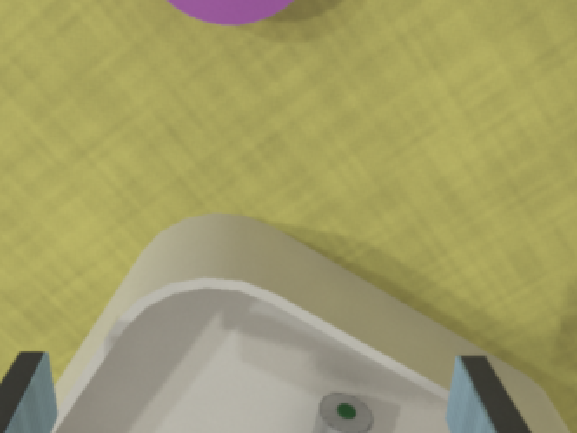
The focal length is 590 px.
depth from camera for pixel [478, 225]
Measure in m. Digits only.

0.211

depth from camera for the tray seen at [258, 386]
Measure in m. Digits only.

0.236

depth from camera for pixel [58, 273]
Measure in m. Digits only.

0.213

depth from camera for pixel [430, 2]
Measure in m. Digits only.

0.178

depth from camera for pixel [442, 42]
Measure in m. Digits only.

0.183

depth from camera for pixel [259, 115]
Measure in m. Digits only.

0.190

